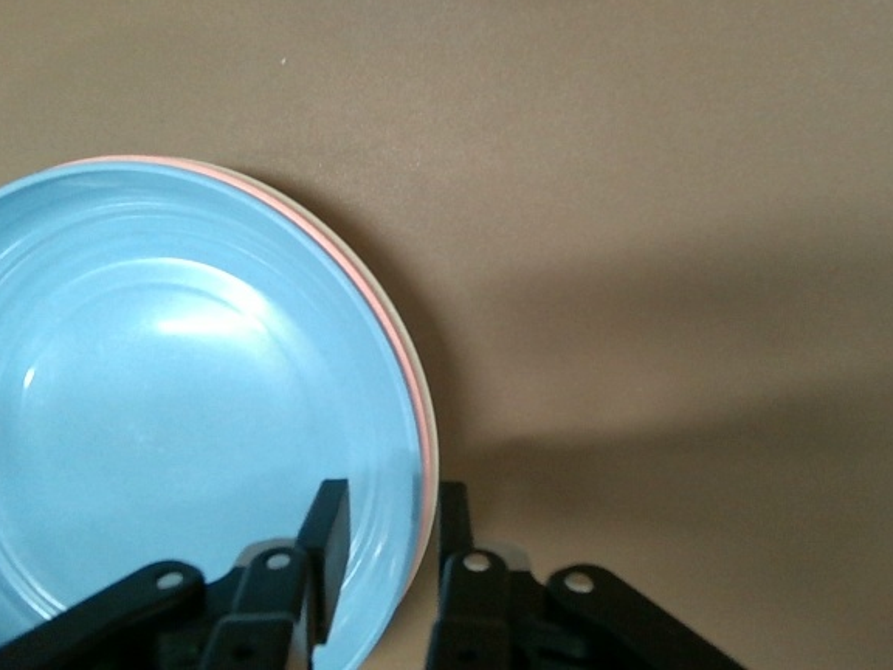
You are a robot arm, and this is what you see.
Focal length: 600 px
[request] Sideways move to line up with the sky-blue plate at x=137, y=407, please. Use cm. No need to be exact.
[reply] 10 cm left
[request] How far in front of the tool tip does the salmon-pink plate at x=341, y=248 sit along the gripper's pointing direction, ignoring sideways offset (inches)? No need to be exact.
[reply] Approx. 1 in
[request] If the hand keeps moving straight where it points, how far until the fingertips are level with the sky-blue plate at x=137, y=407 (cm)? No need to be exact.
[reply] Approx. 6 cm
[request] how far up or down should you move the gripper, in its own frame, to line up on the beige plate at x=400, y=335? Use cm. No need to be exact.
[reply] 5 cm up
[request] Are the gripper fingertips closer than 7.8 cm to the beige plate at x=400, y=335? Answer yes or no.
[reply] Yes
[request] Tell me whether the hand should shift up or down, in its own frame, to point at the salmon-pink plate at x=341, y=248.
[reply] Up
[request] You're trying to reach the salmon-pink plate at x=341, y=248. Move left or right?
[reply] Left
